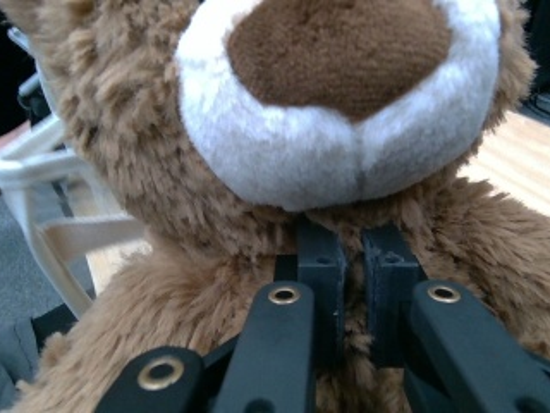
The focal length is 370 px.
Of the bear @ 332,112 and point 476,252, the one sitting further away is point 476,252.
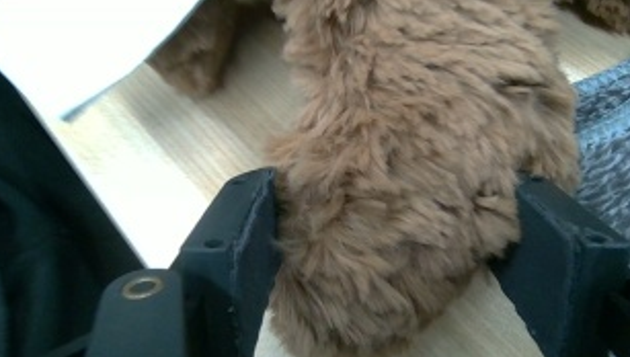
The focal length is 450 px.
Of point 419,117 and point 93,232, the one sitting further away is point 93,232.
